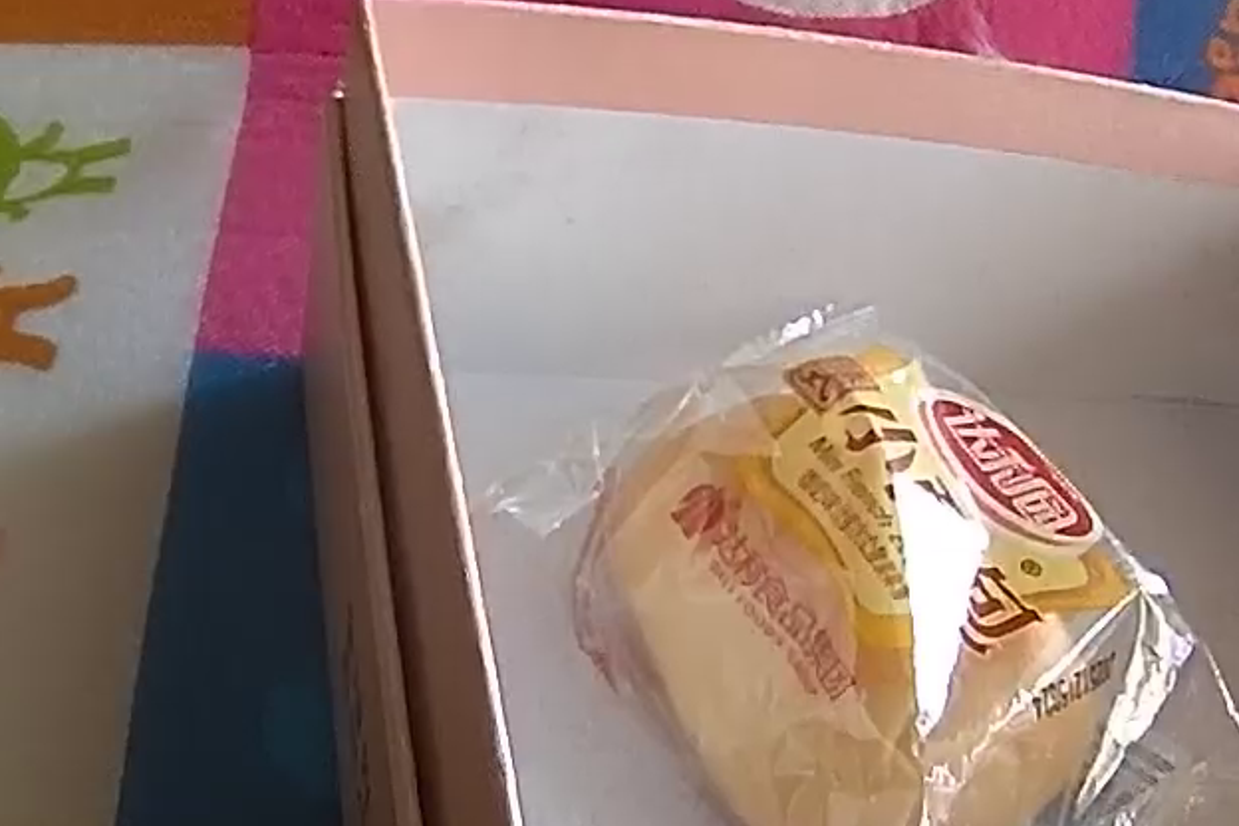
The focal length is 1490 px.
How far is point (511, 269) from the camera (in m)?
0.206
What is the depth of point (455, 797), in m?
0.115
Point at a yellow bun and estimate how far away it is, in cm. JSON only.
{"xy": [793, 703], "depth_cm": 16.8}
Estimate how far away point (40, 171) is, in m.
0.278
